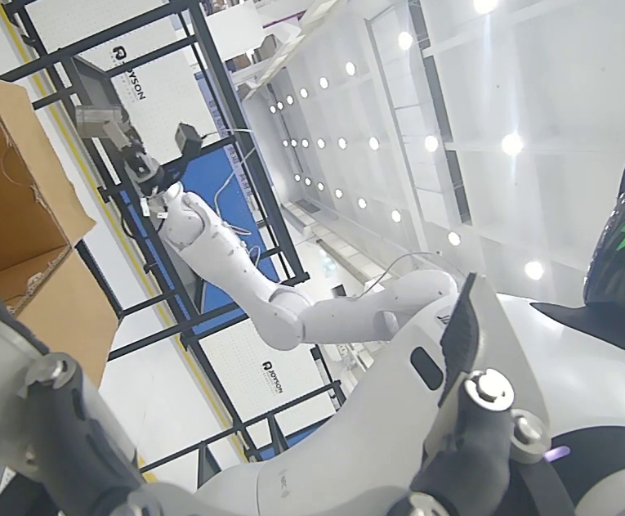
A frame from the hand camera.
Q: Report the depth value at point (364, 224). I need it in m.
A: 7.477 metres
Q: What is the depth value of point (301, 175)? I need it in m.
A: 7.433 metres
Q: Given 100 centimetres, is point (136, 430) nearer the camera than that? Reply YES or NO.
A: NO
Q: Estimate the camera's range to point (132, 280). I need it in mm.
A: 3049 millimetres
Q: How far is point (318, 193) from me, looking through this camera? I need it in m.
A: 7.577 metres
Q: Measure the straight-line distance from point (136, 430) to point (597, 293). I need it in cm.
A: 216.1 centimetres
